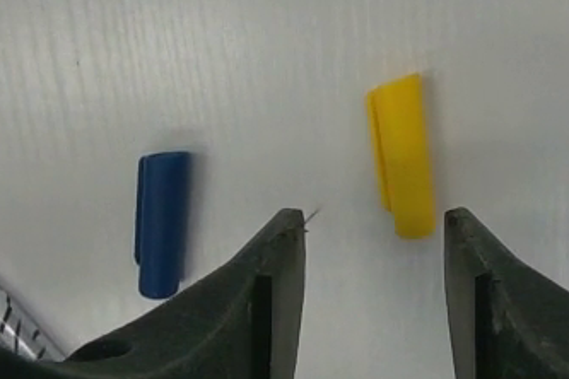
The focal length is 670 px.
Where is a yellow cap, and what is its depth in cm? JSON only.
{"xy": [395, 104], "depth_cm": 16.3}
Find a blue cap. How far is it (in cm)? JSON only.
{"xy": [164, 169], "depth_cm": 17.2}
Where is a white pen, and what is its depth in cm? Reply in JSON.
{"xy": [19, 335], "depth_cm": 18.9}
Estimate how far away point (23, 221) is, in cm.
18.8
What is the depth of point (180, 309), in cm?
9.0
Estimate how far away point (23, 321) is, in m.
0.19
